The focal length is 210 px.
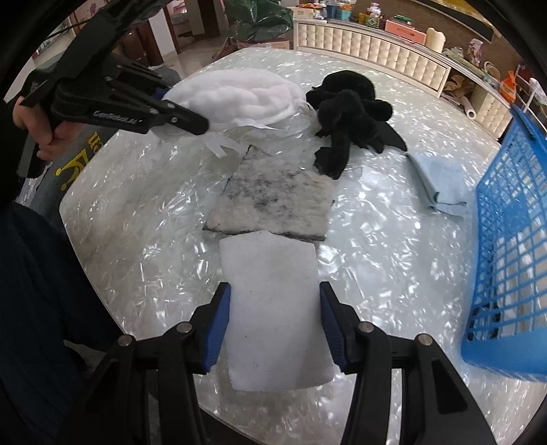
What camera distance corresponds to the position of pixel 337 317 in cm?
8.3

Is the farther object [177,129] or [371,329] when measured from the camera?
[177,129]

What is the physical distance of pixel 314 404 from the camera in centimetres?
10.2

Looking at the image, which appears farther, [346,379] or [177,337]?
[346,379]

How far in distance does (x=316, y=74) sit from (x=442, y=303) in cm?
36.3

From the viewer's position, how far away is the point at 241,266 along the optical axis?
104 mm

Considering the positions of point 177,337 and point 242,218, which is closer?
point 177,337

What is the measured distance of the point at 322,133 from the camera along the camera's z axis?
0.641 ft

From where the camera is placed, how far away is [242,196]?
16.1 centimetres

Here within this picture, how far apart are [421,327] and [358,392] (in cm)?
11.4

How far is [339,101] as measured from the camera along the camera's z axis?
0.162m

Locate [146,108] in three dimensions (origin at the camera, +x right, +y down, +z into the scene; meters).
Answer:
(-0.086, -0.083, 0.101)

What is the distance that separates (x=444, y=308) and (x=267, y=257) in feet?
0.486

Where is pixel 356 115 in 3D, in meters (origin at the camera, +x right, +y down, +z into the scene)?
(0.072, -0.104, 0.156)

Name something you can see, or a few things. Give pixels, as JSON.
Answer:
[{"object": "blue basket", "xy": [509, 246]}]

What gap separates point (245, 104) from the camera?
14.3 cm

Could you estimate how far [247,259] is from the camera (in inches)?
4.17

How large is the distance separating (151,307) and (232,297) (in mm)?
97
